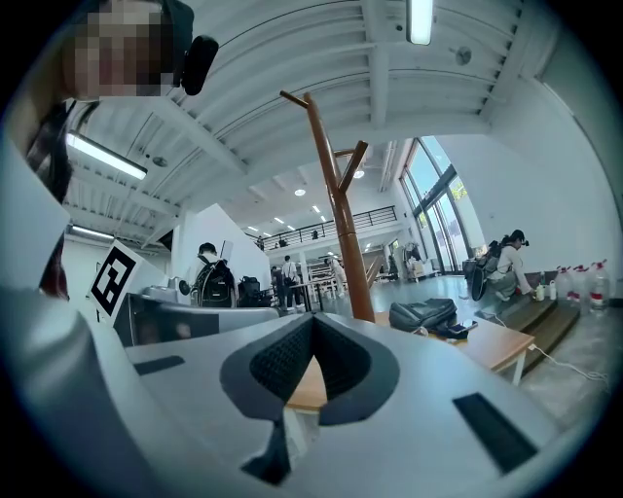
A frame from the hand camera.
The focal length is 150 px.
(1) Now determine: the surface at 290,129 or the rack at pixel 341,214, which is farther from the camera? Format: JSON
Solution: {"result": "surface at 290,129"}
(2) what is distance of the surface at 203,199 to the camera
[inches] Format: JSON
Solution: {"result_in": 89.3}
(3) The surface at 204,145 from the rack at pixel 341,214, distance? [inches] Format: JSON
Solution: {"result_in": 81.7}
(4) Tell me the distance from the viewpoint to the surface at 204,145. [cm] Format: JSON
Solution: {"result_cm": 132.8}
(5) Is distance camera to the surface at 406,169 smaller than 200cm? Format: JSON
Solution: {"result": false}
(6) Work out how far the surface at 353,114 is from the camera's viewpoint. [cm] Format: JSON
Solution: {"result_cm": 142.7}
